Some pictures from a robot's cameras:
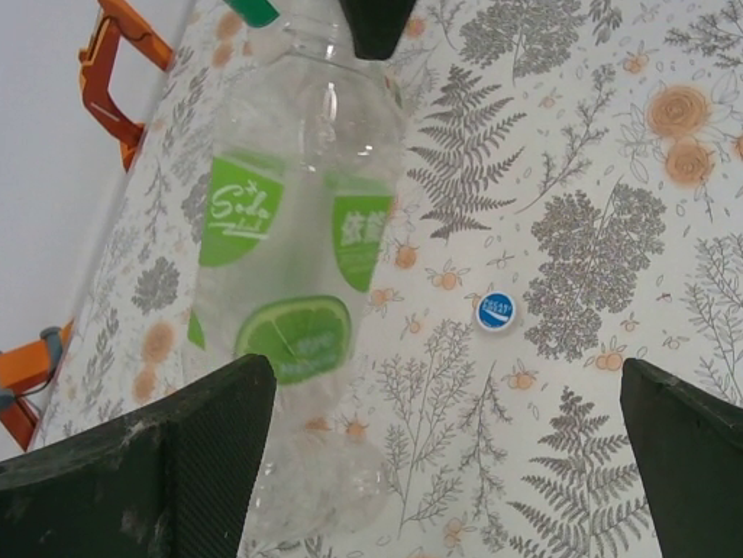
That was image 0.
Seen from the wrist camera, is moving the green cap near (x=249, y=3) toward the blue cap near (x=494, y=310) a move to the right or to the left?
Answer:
right
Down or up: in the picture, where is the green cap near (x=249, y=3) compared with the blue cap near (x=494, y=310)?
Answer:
up
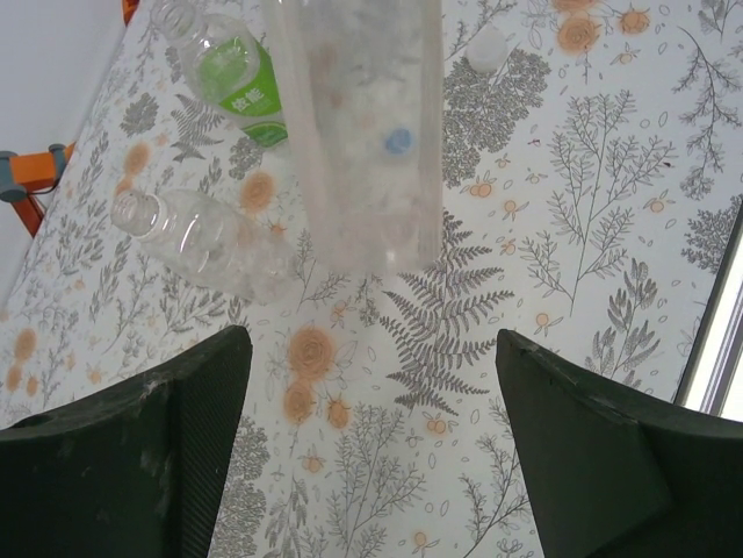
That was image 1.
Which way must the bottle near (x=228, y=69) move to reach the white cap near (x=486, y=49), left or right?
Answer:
right
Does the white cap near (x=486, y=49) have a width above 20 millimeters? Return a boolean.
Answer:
true
